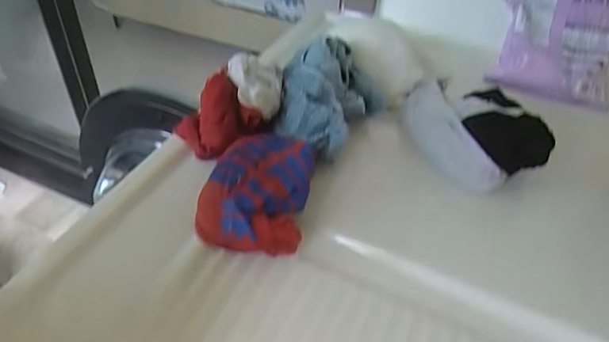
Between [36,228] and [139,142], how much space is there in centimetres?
94.0

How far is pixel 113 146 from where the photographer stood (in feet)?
3.819

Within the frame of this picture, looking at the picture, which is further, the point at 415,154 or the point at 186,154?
the point at 415,154

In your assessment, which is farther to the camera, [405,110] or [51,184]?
[51,184]

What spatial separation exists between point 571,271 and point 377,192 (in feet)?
0.794

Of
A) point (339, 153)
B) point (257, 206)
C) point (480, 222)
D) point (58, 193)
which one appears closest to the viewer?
point (257, 206)

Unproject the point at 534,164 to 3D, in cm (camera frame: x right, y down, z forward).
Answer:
(25.0, -0.7, 54.1)

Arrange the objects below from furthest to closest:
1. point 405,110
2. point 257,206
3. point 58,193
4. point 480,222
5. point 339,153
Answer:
1. point 58,193
2. point 405,110
3. point 480,222
4. point 339,153
5. point 257,206

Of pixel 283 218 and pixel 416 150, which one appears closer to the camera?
pixel 283 218

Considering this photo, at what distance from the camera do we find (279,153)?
485 millimetres

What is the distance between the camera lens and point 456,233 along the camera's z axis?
23.60 inches

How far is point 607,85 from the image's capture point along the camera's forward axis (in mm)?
715

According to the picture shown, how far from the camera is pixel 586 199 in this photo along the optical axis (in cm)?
55.1

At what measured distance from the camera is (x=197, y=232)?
45.1 cm

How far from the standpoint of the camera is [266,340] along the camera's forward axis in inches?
16.19

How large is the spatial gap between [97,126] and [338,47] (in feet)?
2.751

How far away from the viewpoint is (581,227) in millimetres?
564

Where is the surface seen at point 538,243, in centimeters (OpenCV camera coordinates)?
(27.5, 8.5, 58.6)

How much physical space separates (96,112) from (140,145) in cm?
23.0

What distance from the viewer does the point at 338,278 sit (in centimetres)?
45.0

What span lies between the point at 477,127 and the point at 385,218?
154mm

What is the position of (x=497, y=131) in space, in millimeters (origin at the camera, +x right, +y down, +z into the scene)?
(211, -44, 546)

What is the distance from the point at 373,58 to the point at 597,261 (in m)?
0.356
